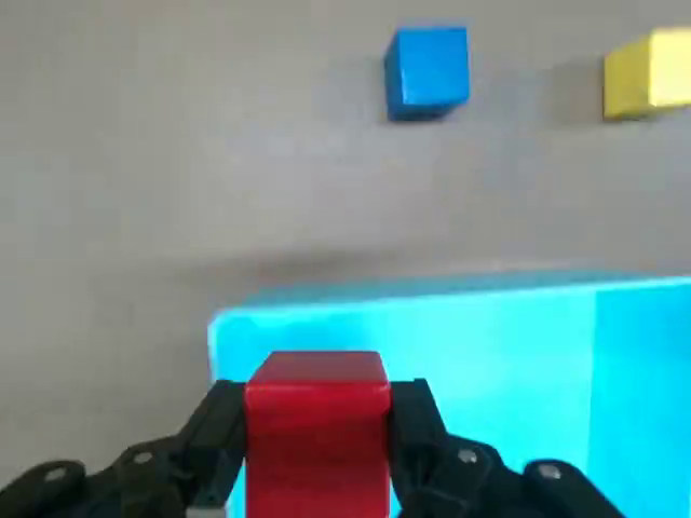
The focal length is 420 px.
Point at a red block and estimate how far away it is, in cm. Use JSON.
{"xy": [315, 405], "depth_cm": 12.4}
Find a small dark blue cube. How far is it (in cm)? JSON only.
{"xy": [425, 64], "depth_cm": 28.0}
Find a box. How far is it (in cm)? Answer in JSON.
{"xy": [563, 366], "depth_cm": 37.4}
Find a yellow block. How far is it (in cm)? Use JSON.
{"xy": [649, 70], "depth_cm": 29.9}
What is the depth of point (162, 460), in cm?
9.7
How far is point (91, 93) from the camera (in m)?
0.31
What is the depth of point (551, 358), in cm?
37.2
